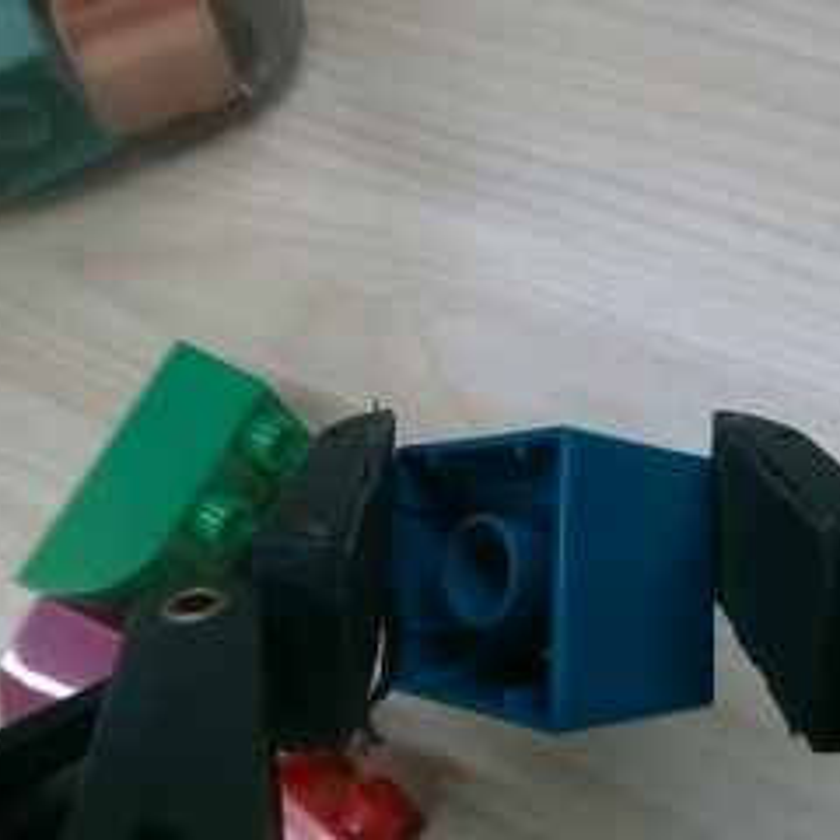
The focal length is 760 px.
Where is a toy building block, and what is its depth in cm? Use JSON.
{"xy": [554, 530], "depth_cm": 9.1}
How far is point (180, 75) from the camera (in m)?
0.172
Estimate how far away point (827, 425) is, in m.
0.154
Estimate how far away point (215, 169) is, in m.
0.188
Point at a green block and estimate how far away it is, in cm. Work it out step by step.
Pixel: (197, 463)
Opposite edges: (105, 602), (256, 379)
Apparent span = √((256 - 105)² + (602 - 379)²) = 269 px
True span ≈ 4.4 cm
Depth = focal length · true span / apparent span = 760 · 4.4 / 269 = 12.4 cm
